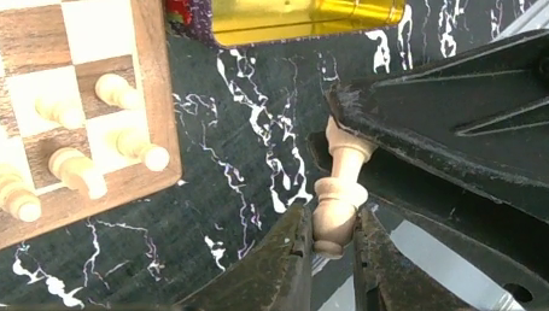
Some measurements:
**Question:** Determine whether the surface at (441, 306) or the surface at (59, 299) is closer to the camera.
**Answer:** the surface at (441, 306)

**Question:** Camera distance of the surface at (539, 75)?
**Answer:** 16 cm

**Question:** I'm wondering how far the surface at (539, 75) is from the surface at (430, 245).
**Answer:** 50 cm

